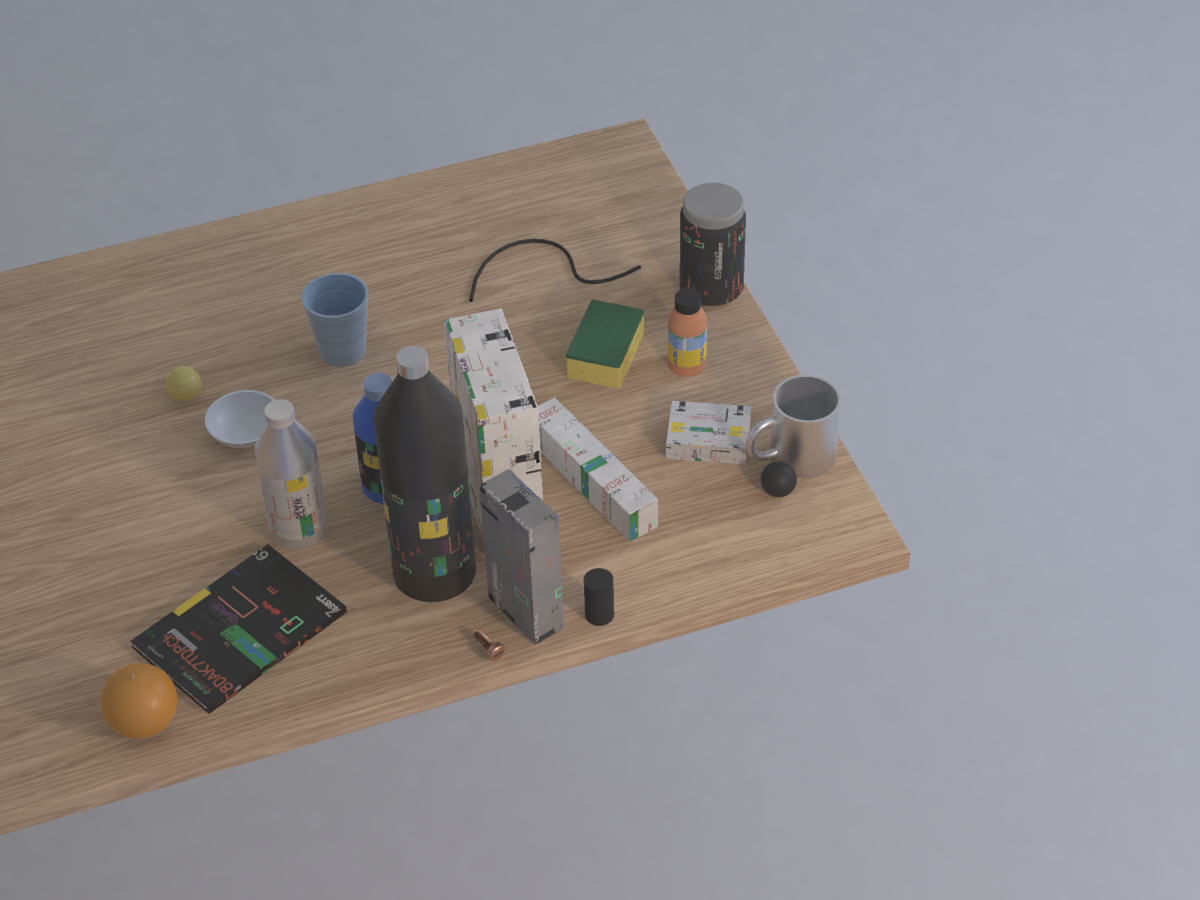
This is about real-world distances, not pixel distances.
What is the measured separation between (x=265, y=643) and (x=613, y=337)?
553 millimetres

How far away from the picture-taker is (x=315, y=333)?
2.64 m

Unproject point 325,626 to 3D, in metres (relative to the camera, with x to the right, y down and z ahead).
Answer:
(-0.284, 0.182, 2.394)

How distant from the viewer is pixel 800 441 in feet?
8.18

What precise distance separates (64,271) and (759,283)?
1392 mm

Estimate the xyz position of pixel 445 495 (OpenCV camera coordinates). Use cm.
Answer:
(-15.4, 4.5, 231.1)

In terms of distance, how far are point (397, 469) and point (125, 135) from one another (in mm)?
2067

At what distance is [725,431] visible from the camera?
2548 mm

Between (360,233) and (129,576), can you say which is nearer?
(129,576)

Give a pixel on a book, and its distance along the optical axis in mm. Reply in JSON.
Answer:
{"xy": [238, 628], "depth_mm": 2385}

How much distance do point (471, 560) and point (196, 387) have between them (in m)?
0.42

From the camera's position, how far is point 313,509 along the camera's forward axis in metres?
2.44

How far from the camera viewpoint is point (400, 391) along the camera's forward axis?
2239 millimetres

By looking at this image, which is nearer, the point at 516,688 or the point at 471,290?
the point at 471,290

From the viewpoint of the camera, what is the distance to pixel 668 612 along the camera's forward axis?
2.40 meters

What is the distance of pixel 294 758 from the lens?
3183mm

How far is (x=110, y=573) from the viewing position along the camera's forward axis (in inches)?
96.63
